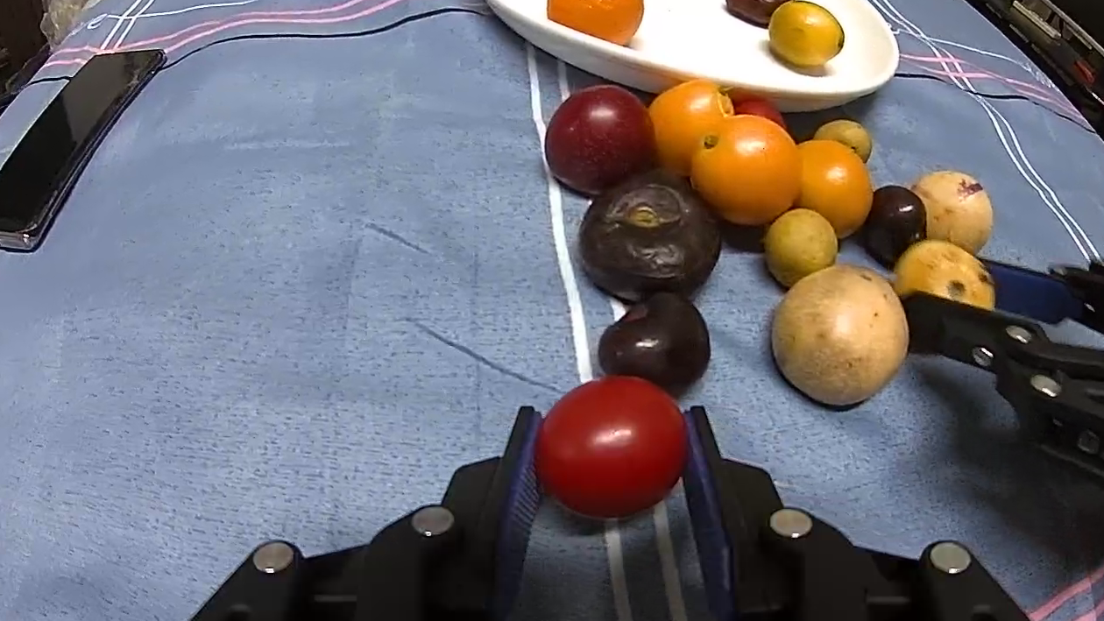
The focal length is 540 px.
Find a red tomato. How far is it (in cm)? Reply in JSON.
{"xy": [610, 447], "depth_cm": 10.0}
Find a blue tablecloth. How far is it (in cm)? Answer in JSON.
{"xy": [259, 271], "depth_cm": 15.4}
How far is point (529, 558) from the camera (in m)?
0.120
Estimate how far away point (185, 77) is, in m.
0.212
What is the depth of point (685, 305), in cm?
14.7
